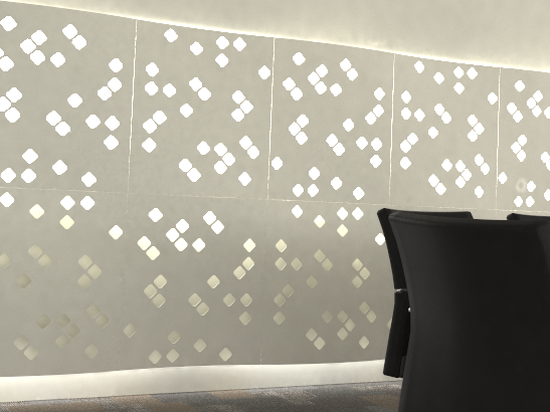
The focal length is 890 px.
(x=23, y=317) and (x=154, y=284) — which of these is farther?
(x=154, y=284)

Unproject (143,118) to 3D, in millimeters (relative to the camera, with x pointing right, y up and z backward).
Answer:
(-491, 328, -3291)

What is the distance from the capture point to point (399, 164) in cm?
390

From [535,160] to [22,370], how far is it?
8.34ft

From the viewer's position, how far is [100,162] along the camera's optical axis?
3.22 metres

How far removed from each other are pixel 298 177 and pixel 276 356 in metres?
0.72

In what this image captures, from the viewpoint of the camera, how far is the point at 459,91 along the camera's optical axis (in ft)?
13.6

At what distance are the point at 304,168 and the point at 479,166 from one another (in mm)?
910

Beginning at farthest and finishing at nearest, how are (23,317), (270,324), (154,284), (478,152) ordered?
(478,152)
(270,324)
(154,284)
(23,317)

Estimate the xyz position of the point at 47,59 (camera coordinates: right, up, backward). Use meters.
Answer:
(-0.81, 0.52, -3.09)

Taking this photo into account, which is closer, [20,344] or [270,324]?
[20,344]

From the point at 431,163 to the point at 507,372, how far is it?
7.68 ft

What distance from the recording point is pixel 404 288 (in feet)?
7.83

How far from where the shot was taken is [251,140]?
3526mm

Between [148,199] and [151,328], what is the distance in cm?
48

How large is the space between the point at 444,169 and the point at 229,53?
114 cm

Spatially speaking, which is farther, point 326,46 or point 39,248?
point 326,46

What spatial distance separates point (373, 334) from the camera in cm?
385

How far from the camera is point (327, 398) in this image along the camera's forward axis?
3551mm

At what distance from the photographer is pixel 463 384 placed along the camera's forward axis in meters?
1.79

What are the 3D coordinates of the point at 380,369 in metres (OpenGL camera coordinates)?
(0.45, -0.70, -3.95)

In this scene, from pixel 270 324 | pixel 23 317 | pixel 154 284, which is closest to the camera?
pixel 23 317

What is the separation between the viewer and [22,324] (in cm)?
308
